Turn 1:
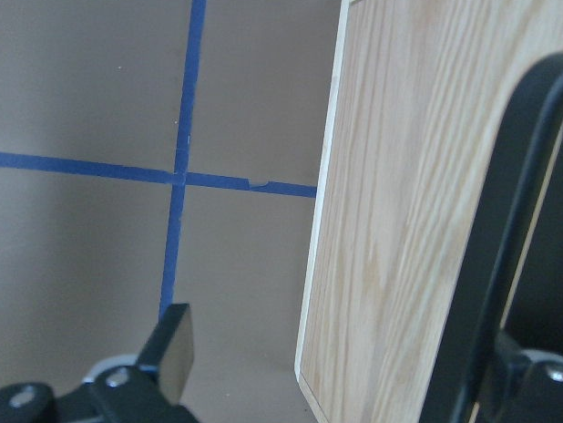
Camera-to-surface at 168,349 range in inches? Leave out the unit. 4.6
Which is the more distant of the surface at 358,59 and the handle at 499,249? surface at 358,59
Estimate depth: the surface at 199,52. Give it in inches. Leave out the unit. 12.2
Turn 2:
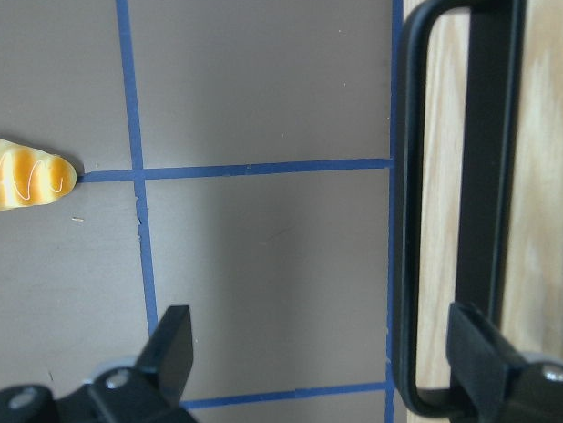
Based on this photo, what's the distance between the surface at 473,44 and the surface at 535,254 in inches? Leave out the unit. 3.2
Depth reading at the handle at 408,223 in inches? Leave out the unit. 6.1
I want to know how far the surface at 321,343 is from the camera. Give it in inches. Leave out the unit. 17.2
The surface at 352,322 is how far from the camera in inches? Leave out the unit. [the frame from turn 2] 17.1
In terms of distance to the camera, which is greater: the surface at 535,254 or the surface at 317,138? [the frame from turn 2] surface at 317,138
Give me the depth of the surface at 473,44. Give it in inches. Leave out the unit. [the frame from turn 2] 6.2
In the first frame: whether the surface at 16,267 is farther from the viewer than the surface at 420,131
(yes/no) yes
